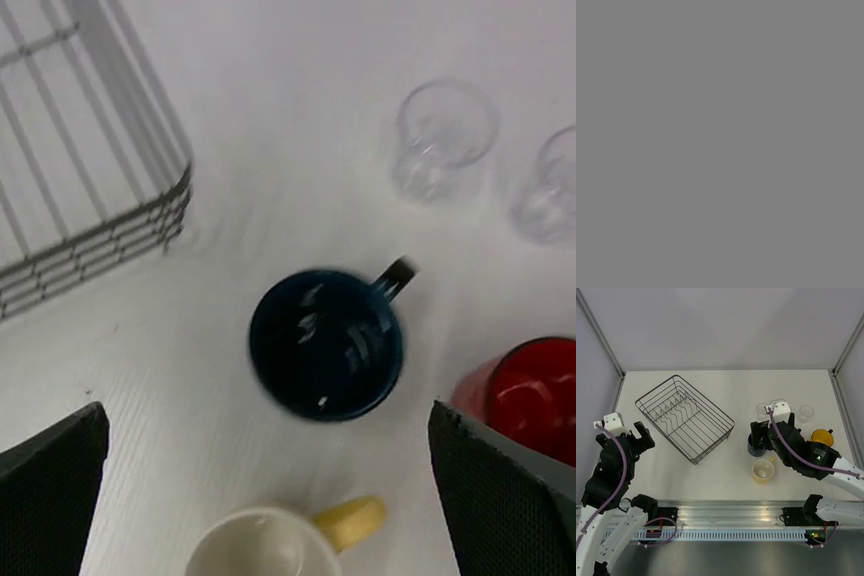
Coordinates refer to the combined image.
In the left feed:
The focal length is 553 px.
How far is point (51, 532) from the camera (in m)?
0.112
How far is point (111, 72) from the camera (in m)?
0.444
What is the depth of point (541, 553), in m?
0.087
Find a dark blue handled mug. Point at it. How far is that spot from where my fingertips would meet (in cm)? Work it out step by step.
Where the fingertips would meet: pixel (265, 416), depth ≈ 14.9 cm
Dark blue handled mug: pixel (327, 345), depth ≈ 38.3 cm
Ahead = object depth − fingertip depth = 38.3 − 14.9 = 23.4 cm
Right of the fingertips ≈ 4.0 cm
Down from the fingertips ≈ -1.6 cm
Total distance = √(ahead² + right² + down²) = √(23.4² + 4.0² + (-1.6)²) = 23.8 cm
